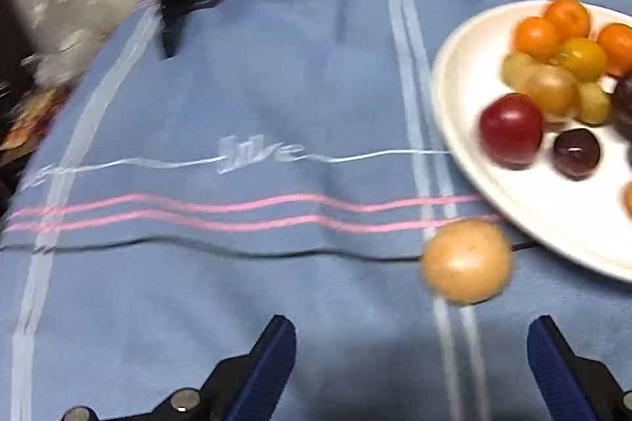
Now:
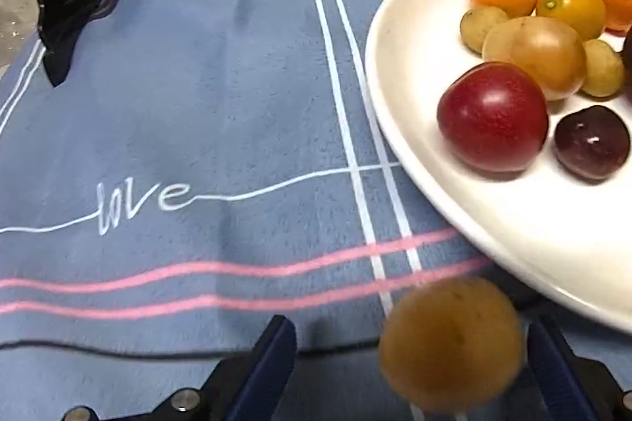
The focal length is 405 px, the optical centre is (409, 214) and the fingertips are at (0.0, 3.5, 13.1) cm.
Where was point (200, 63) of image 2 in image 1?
[304, 62]
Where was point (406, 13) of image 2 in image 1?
[463, 48]
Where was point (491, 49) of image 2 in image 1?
[515, 83]
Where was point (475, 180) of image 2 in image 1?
[496, 167]
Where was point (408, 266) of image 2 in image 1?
[448, 213]
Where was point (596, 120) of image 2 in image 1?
[580, 137]
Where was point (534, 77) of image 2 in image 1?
[540, 105]
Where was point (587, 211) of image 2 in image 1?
[568, 196]
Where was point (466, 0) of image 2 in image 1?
[508, 45]
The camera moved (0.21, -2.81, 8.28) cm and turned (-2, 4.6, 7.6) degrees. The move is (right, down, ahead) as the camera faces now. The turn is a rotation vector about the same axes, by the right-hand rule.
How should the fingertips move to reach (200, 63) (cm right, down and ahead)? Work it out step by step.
In image 1: (304, 62)
Lens distortion: too large to triangulate
Depth ~ 20.5 cm
Right of the camera ~ -12.5 cm
Down from the camera ~ -9.0 cm
From the fingertips = (right, down, depth) - fingertips = (-12.5, -9.0, 20.5) - (0.0, 3.5, 13.1) = (-12.5, -12.5, 7.4) cm
Would closing now pinch that exact spot? no
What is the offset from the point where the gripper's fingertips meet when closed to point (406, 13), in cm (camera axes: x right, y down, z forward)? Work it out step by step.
In image 1: (463, 48)
Lens distortion: too large to triangulate
Depth ~ 17.7 cm
Right of the camera ~ -0.2 cm
Down from the camera ~ -9.7 cm
From the fingertips = (right, down, depth) - fingertips = (-0.2, -9.7, 17.7) - (0.0, 3.5, 13.1) = (-0.2, -13.2, 4.6) cm
Would closing now pinch that exact spot? no
